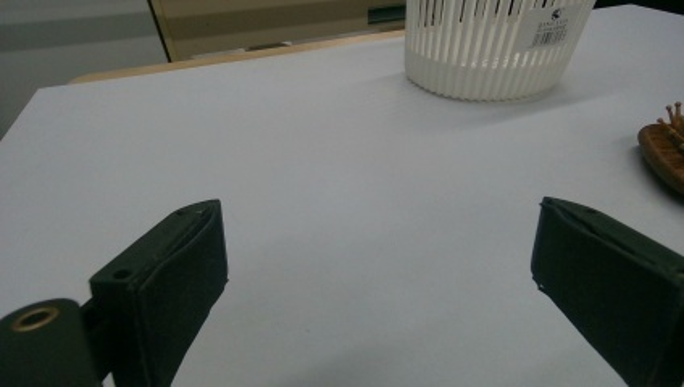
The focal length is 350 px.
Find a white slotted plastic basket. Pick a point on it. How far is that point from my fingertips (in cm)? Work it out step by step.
Where the fingertips would meet: pixel (372, 216), depth ≈ 11.4 cm
White slotted plastic basket: pixel (492, 44), depth ≈ 26.2 cm
Ahead = object depth - fingertip depth = 26.2 - 11.4 = 14.8 cm
Right of the fingertips ≈ 10.4 cm
Down from the fingertips ≈ -12.0 cm
Straight-line distance = sqrt(ahead^2 + right^2 + down^2) = sqrt(14.8^2 + 10.4^2 + (-12.0)^2) = 21.7 cm
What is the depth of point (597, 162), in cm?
22.8
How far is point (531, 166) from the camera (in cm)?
22.6
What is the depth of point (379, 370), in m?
0.13
